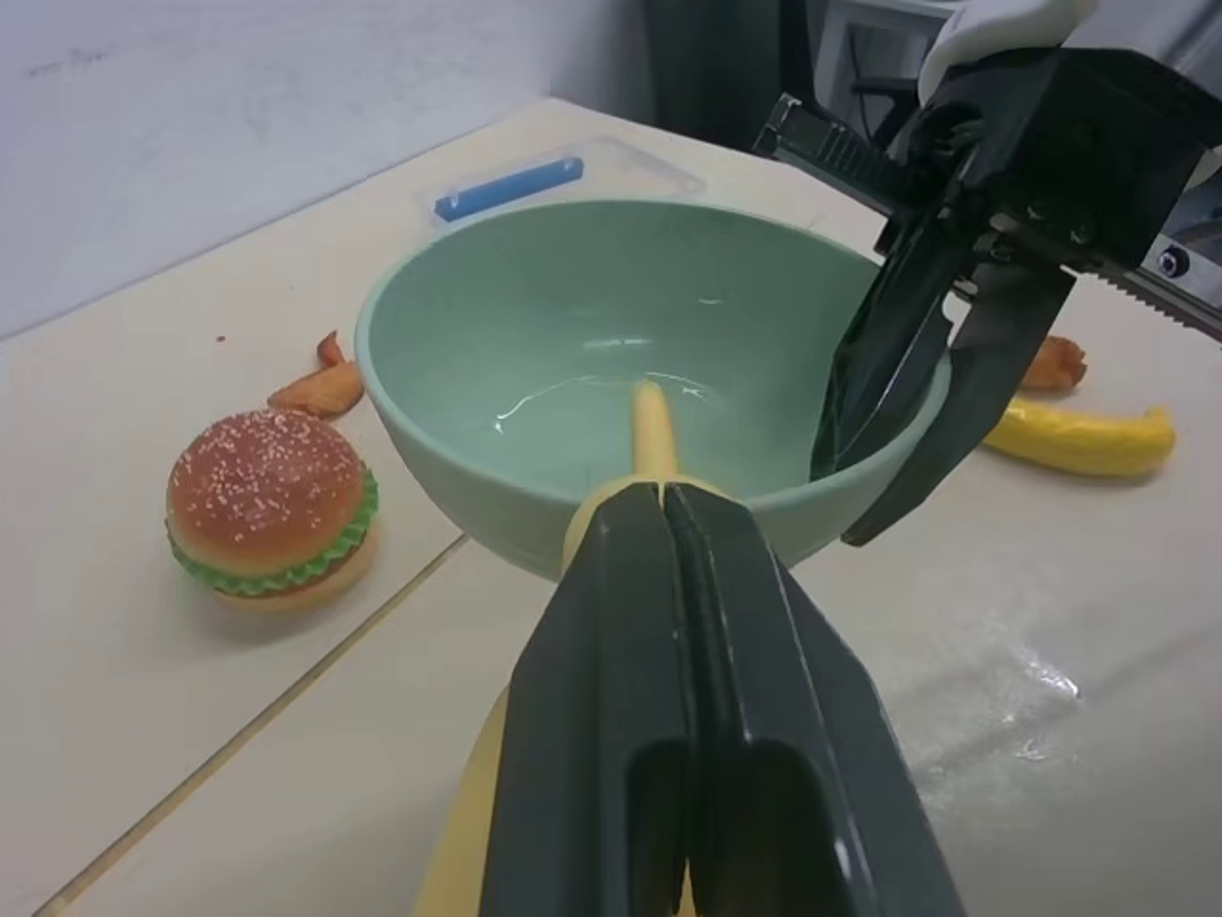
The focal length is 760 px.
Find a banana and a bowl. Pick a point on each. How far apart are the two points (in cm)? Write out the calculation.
Banana: at (1072, 440), depth ≈ 39.7 cm
Bowl: at (506, 339), depth ≈ 21.0 cm
Gap in the image plane ≈ 27.4 cm
Depth gap = 39.7 - 21.0 = 18.7 cm
Distance = √(gap in the image plane² + depth gap²) = √(27.4² + 18.7²) = 33.2 cm
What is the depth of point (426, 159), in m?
0.738
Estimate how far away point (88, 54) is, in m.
0.534
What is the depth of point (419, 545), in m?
0.359
